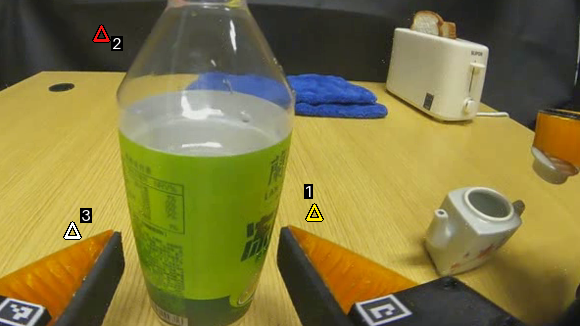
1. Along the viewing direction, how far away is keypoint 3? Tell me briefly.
0.191 m or so.
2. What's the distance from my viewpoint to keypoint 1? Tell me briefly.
Close to 0.269 m.
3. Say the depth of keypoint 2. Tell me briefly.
It's about 0.548 m away.
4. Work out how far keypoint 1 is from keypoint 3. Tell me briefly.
That's roughly 0.196 m.
